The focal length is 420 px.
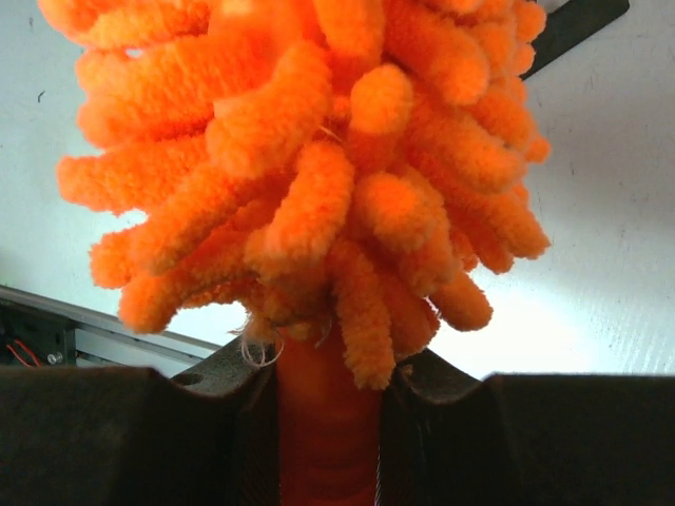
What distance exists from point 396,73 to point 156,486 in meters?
0.062

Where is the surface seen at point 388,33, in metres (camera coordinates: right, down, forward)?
(0.009, -0.037, 0.068)

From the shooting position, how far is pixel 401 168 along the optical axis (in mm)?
74

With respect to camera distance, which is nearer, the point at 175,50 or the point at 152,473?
the point at 152,473

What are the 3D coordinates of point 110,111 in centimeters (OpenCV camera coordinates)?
(-3.4, -2.2, 6.2)

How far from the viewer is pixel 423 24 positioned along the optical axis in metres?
0.067

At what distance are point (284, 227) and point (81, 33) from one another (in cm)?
4.3

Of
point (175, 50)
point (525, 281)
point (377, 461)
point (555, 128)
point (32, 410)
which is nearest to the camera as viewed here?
point (32, 410)

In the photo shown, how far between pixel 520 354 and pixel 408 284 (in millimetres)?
214

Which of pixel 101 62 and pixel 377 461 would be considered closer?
pixel 101 62

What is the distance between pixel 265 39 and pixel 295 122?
0.015 m

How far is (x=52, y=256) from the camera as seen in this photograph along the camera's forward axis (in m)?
0.378

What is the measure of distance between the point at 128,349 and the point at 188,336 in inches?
2.76

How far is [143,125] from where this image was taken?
0.065 metres

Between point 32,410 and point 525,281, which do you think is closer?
point 32,410

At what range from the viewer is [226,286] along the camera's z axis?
79mm

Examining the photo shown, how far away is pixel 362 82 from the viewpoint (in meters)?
0.065

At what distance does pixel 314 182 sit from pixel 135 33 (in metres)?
0.036

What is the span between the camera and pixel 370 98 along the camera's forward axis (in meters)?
0.064

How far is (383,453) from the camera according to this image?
0.303 feet

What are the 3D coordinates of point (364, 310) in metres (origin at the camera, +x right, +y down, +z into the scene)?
(0.005, 0.009, 0.074)

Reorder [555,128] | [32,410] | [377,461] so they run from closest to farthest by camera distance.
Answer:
1. [32,410]
2. [377,461]
3. [555,128]

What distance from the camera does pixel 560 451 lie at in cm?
3.3
